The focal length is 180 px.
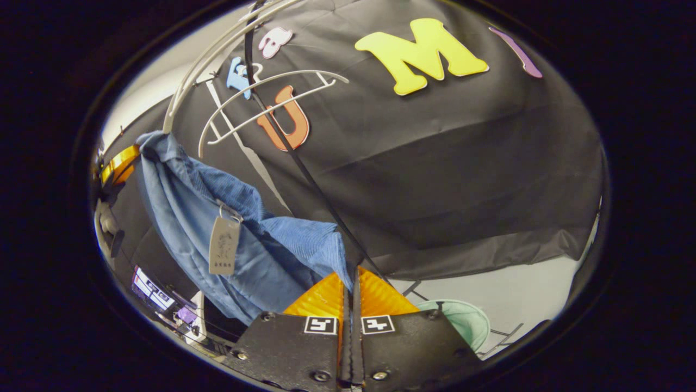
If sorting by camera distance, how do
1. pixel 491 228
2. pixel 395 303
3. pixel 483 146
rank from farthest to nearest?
pixel 491 228, pixel 483 146, pixel 395 303

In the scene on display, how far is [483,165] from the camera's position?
42.8cm

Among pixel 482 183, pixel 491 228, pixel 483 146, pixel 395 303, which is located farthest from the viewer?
pixel 491 228

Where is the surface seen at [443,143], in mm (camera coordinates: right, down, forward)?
(288, -198, 449)

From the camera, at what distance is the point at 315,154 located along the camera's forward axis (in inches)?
26.74

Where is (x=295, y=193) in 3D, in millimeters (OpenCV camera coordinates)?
(-262, -39, 812)

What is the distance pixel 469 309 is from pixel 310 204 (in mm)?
827

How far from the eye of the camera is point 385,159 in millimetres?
568

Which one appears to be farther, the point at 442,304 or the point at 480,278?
the point at 480,278

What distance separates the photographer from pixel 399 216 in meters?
0.690

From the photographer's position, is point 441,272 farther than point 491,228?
Yes

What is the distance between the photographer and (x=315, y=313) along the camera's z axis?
0.073 m

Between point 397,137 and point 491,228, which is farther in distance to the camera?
point 491,228

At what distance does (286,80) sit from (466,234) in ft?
3.578

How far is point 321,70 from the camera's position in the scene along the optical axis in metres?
0.458

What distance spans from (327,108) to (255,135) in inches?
16.46

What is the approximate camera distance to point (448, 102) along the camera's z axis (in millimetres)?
367

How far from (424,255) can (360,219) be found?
1.335 feet

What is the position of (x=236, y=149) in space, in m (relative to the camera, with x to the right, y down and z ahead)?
(-0.486, -0.250, 0.603)

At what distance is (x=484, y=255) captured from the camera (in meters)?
0.641

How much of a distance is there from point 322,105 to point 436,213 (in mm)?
634

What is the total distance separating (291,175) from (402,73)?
656 mm

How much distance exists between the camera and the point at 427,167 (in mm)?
523
